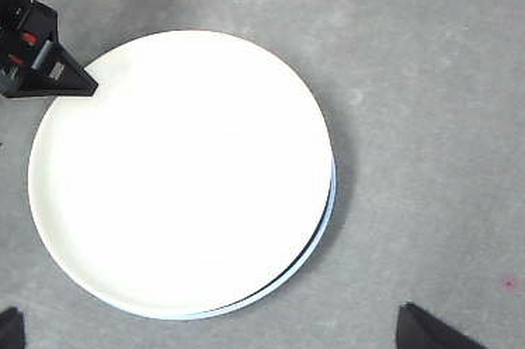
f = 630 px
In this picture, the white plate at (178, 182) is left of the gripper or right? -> left
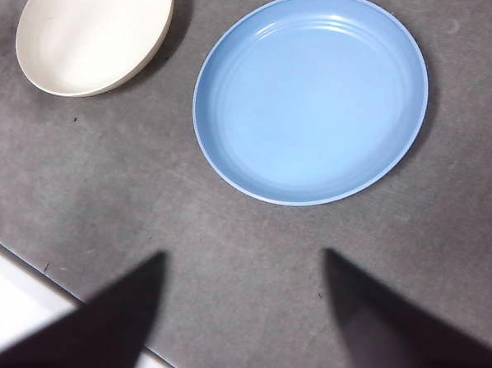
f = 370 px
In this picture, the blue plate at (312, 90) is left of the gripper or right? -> right
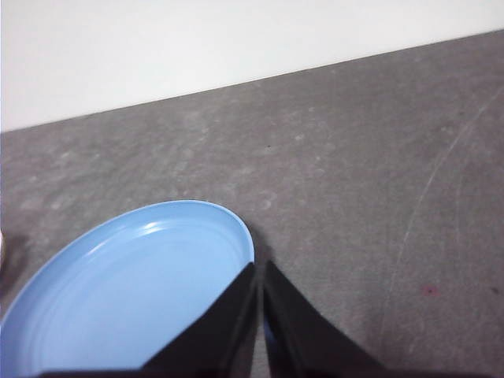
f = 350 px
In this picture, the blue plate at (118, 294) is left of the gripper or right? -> left
